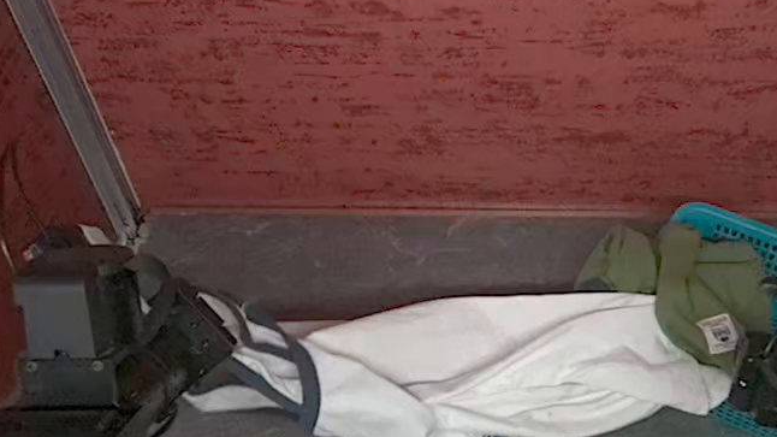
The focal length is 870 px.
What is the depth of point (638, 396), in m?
0.920
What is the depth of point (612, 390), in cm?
92.0
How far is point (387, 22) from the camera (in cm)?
103.3
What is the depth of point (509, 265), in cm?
119.0
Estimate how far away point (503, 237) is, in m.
1.208
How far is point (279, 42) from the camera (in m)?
1.044
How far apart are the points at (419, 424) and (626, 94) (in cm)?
52.5
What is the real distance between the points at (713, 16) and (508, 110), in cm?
27.9
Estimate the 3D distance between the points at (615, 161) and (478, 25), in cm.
27.2
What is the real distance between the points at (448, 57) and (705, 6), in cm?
31.3
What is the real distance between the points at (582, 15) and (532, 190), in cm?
29.2
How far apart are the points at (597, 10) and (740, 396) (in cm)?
52.6
